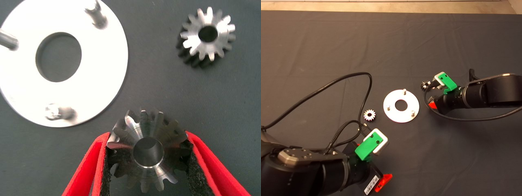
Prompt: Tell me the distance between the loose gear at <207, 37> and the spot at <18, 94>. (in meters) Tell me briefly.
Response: ~0.187 m

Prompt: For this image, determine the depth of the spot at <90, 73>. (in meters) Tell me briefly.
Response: Somewhere near 0.151 m.

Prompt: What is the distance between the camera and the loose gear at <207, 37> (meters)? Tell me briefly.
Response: I'd say 0.137 m.

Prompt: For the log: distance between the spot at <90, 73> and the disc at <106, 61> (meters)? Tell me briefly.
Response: My estimate is 0.019 m.

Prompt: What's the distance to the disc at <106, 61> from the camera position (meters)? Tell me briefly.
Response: About 0.150 m.

